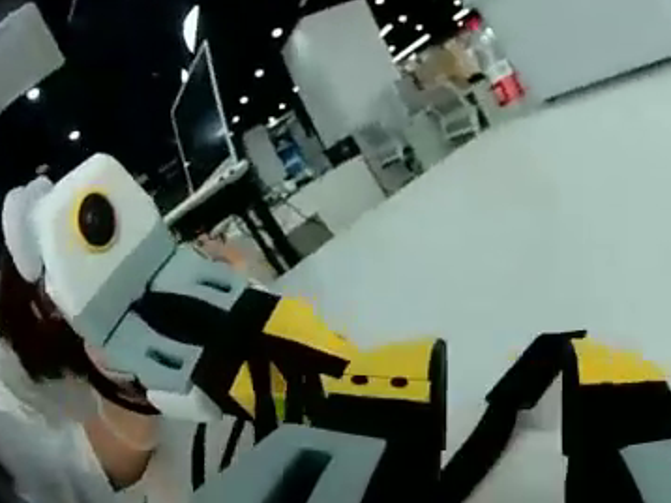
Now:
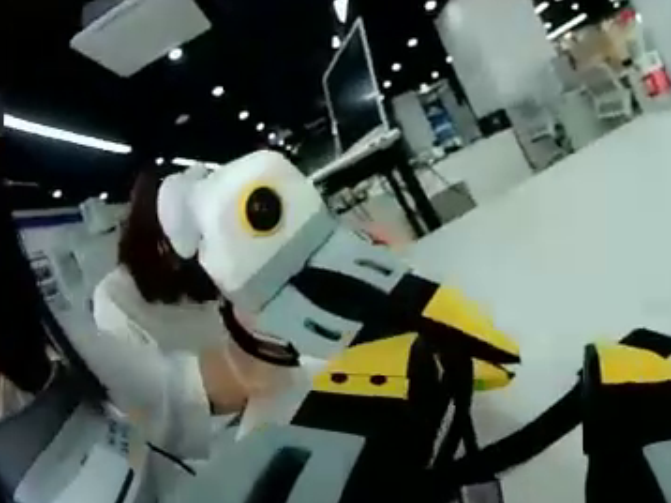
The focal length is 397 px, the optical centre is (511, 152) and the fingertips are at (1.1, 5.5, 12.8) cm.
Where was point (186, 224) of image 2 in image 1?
[28, 246]
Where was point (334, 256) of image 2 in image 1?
[175, 276]
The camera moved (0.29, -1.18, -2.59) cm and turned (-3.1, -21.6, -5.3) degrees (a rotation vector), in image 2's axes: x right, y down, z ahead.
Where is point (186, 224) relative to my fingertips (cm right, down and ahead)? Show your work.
In image 1: (28, 246)
Lens distortion: too large to triangulate
Depth by eye ≈ 14.8 cm
Right of the camera ≈ -16.5 cm
Down from the camera ≈ 3.6 cm
Offset = (right, down, depth) - fingertips = (-16.5, 3.6, 14.8) - (1.1, 5.5, 12.8) = (-17.6, -1.9, 2.0) cm
Between the fingers? no
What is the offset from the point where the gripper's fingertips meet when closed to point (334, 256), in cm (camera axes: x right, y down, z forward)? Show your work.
In image 1: (175, 276)
Lens distortion: too large to triangulate
Depth by eye ≈ 19.4 cm
Right of the camera ≈ -9.6 cm
Down from the camera ≈ 5.6 cm
Offset = (right, down, depth) - fingertips = (-9.6, 5.6, 19.4) - (1.1, 5.5, 12.8) = (-10.7, 0.1, 6.6) cm
Between the fingers? no
